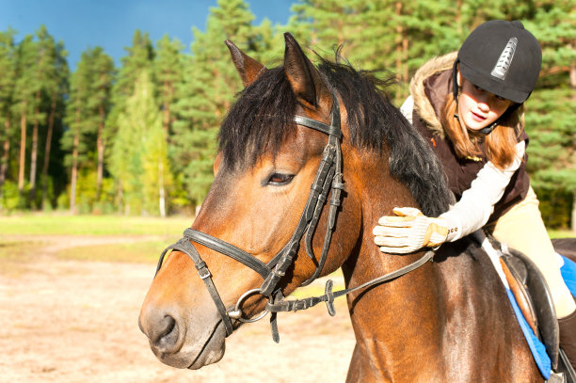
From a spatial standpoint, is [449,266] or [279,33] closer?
[449,266]

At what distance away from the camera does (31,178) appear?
171 feet

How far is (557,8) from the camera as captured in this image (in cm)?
1969

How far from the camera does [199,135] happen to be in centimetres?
4069

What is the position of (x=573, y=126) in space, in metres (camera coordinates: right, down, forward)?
(13.57, -3.08, 20.41)

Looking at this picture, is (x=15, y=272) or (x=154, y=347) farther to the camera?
(x=15, y=272)

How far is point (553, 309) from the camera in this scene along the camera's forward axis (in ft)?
7.00

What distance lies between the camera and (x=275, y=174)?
172 centimetres

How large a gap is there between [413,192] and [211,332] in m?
1.12

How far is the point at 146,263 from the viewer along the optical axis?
15.2 metres

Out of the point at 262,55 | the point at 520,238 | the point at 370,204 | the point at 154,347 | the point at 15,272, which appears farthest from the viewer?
the point at 262,55

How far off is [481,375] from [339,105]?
142 centimetres

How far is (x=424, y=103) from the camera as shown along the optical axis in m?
2.39

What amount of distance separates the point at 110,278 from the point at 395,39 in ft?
72.2

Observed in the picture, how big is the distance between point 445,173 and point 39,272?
44.1ft

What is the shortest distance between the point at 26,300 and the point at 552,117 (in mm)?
22367

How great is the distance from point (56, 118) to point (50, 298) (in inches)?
2301

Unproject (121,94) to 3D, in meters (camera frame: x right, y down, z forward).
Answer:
(-22.62, -13.20, 58.50)

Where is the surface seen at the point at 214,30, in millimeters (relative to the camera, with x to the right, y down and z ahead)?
(-6685, -14562, 38875)

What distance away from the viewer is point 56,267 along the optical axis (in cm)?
1355

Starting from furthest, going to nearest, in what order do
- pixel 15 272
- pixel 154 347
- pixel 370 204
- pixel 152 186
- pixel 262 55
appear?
pixel 152 186, pixel 262 55, pixel 15 272, pixel 370 204, pixel 154 347

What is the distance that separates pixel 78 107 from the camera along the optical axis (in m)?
55.4

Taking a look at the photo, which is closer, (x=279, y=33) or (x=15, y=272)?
(x=15, y=272)
